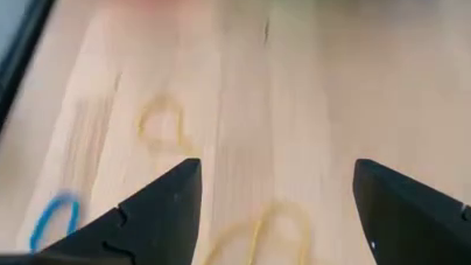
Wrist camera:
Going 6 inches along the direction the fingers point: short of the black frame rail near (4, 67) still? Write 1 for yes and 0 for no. 1
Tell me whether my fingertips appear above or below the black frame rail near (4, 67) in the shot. below
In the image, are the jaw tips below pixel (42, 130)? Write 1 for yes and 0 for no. 1
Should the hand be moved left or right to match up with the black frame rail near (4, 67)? left
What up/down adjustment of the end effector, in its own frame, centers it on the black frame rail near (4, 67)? 1.3 inches down
